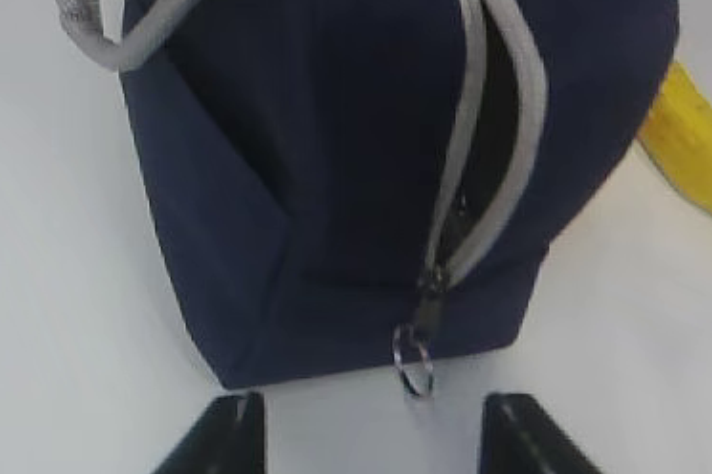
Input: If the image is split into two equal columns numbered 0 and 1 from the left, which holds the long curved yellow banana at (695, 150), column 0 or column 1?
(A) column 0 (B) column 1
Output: B
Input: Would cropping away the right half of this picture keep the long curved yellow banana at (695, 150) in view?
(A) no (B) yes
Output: A
